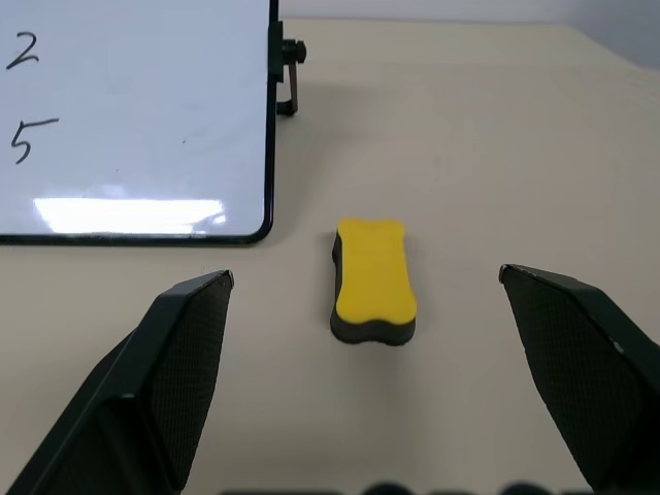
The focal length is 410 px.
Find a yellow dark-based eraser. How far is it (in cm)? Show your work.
Position in the image: (374, 309)
Endpoints: (335, 280), (408, 283)
Size in the image = √((408 - 335)² + (283 - 280)²) = 73 px
Physical size ≈ 3.4 cm
Distance from the camera = focal length · physical size / size in the image = 410 · 3.4 / 73 = 19.1 cm
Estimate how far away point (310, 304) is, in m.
0.20
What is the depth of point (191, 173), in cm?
22.7
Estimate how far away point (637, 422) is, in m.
0.06
